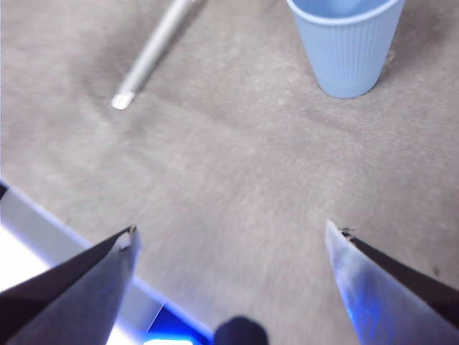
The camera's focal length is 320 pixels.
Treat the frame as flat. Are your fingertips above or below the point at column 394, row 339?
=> above
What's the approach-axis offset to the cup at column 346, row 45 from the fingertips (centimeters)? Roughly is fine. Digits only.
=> 12
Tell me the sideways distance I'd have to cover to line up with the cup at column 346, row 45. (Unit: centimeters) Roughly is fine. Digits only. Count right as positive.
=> +8
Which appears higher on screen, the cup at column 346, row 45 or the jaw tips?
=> the cup at column 346, row 45
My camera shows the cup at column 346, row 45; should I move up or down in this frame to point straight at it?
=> up
